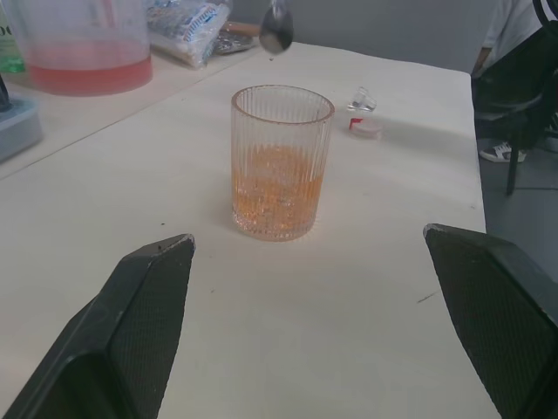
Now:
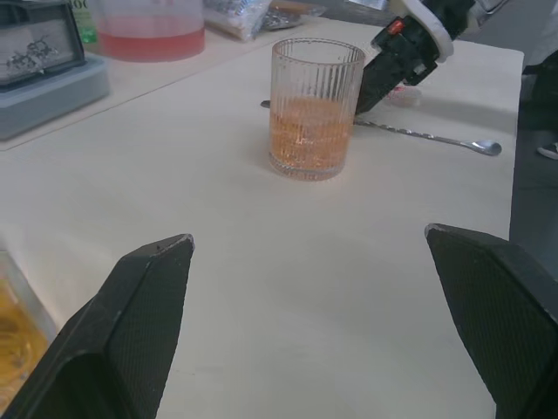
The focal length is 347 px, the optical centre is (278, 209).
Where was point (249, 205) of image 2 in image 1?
[216, 280]
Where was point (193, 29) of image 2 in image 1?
[138, 58]
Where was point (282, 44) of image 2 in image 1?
[242, 95]
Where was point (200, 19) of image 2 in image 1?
[146, 45]
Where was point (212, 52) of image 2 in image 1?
[161, 82]
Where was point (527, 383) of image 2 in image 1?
on the gripper
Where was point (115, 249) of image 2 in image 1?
hidden
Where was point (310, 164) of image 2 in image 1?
[280, 223]
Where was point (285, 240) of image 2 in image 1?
[261, 325]
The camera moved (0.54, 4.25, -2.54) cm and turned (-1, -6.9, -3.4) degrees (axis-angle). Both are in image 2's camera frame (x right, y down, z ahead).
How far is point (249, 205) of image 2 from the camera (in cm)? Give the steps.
Same point in image 1: (216, 280)
Lens distortion: small
Corrected for the turn = (216, 280) rotated by (1, 6.9, 3.4) degrees = (255, 270)
Shift in y = 270 - 205 = 65 px
Pixels from centre = 270 - 209 = 61 px
Depth = (focal length · move down - pixels from centre · move ahead) / shift = (347 · 4.25 - 61 · (-2.54)) / 65 = (1474.75 - (-154.94)) / 65 = 1629.69 / 65 = 25.1 cm
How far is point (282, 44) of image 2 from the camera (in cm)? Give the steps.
Same point in image 1: (242, 95)
Lens distortion: small
Corrected for the turn = (242, 95) rotated by (1, 6.9, 3.4) degrees = (291, 88)
Shift in y = 88 - 44 = 44 px
Pixels from centre = 88 - 209 = -121 px
Depth = (focal length · move down - pixels from centre · move ahead) / shift = (347 · 4.25 - (-121) · (-2.54)) / 44 = (1474.75 - 307.34) / 44 = 1167.41 / 44 = 26.5 cm
